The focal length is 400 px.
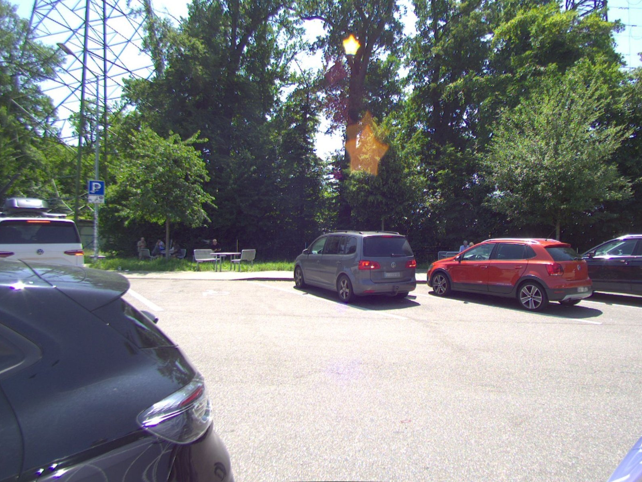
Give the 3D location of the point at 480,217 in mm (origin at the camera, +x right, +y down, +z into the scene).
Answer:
(9577, -1341, 23571)

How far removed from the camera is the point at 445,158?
2549cm

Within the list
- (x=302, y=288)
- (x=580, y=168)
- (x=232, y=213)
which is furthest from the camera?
(x=232, y=213)

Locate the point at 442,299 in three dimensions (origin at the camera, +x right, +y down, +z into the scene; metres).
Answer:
(2.90, 1.35, 9.42)

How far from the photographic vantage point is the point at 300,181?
28.4m

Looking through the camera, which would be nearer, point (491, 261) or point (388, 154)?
point (491, 261)

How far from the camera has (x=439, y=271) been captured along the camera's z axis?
10484 mm

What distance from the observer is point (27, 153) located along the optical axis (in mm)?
41313

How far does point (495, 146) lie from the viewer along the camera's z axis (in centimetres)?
2220

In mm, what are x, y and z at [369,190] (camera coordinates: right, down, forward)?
(2231, -2222, 18274)

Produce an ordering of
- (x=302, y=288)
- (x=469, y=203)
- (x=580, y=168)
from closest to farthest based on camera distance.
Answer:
(x=302, y=288) < (x=580, y=168) < (x=469, y=203)

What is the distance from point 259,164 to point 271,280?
1534 centimetres

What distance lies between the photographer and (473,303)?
8.81 m

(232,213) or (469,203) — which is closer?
(469,203)

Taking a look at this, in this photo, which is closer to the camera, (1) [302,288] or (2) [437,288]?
(2) [437,288]

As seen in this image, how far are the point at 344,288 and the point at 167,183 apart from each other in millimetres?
12503

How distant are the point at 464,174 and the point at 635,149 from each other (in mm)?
9507

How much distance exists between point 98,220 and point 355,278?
1151 inches

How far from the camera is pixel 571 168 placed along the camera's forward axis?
1513 centimetres

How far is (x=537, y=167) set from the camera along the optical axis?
16731 millimetres

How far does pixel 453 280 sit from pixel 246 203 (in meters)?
18.9

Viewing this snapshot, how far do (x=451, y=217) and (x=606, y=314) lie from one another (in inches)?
669

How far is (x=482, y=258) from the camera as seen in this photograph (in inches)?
364
